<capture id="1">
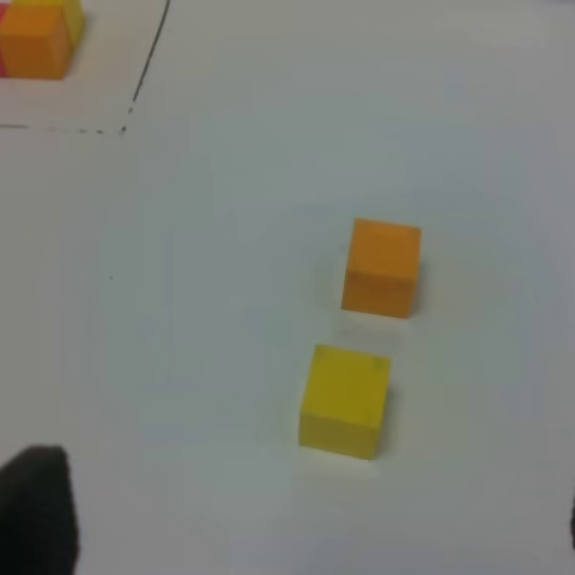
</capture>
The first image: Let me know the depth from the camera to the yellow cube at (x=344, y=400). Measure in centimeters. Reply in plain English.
From the lens, the yellow cube at (x=344, y=400) is about 36.3 centimetres away.
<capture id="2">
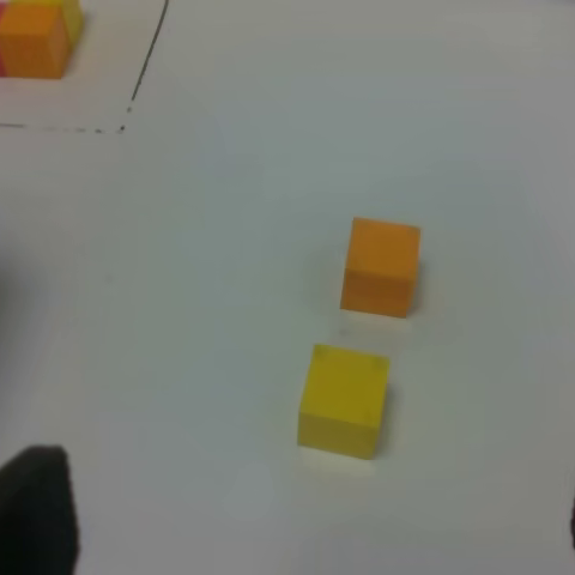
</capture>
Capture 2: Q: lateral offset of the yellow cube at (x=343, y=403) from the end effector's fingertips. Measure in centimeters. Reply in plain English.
The left/right gap between the gripper fingers and the yellow cube at (x=343, y=403) measures 2.8 centimetres right.
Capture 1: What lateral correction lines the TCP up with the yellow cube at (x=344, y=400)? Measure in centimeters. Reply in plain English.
The left-right offset of the yellow cube at (x=344, y=400) with respect to the end effector is 2.9 centimetres right.
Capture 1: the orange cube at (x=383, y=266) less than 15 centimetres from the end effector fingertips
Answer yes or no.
no
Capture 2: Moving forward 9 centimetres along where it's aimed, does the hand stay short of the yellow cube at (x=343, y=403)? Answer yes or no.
yes
